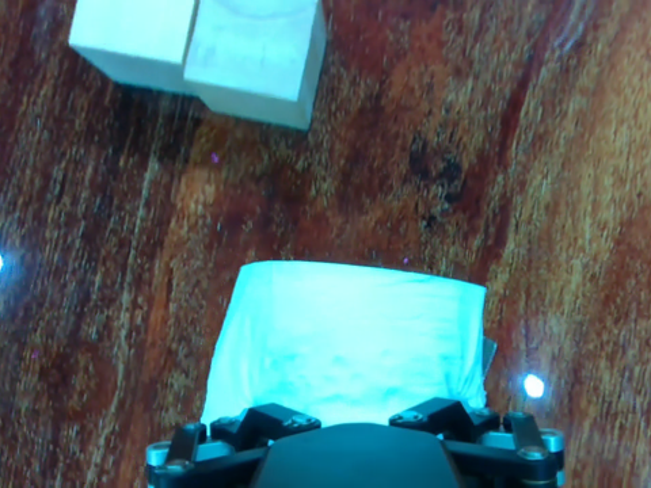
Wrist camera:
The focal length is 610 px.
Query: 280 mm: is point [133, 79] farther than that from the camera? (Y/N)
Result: Y
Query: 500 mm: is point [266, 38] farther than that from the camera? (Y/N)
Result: N
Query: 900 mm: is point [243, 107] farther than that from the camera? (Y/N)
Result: N
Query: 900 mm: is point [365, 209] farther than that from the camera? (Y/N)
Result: N
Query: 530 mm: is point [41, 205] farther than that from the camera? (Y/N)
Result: N
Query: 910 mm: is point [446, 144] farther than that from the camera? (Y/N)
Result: N
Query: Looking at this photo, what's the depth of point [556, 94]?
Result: 363 mm
